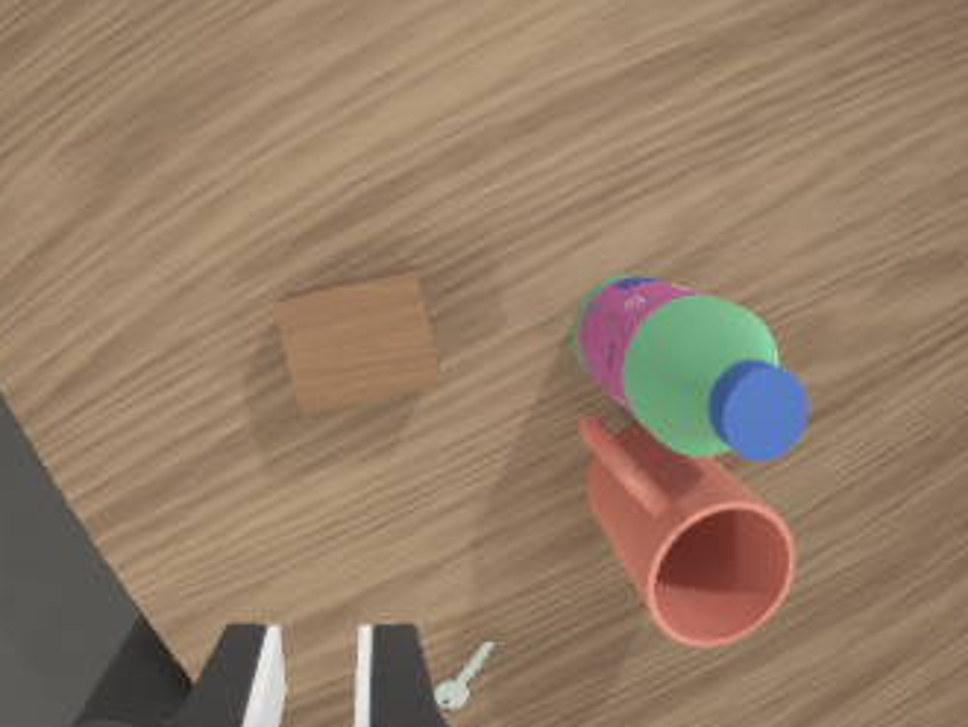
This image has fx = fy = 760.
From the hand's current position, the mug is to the right.
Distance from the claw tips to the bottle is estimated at 7.2 in.
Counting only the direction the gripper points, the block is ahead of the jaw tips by 9.1 in.
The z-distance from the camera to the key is 16.7 in.
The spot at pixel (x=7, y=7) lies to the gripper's left.
